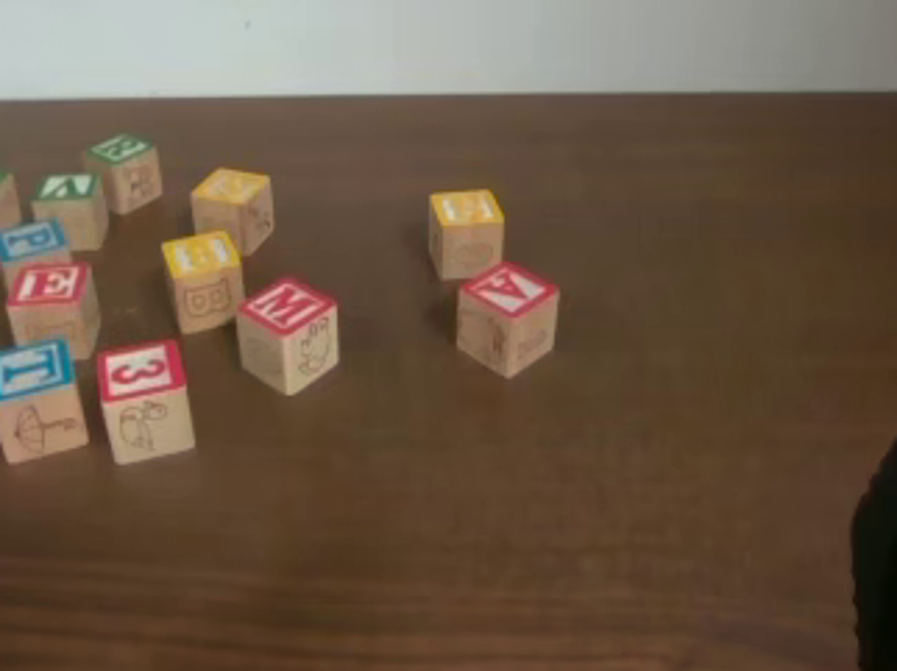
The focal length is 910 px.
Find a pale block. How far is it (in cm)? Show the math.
Position in the image: (34, 396)
Opposite edges: (24, 349), (45, 456)
Size in pixels = √((45 − 24)² + (456 − 349)²) = 109 px
True size ≈ 4.0 cm
Depth = focal length × true size / size in pixels = 910 × 4.0 / 109 = 33.4 cm
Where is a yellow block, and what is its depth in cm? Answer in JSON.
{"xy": [201, 251], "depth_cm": 40.2}
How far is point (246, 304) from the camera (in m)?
0.367
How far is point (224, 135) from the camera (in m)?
0.580
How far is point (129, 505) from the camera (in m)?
0.317
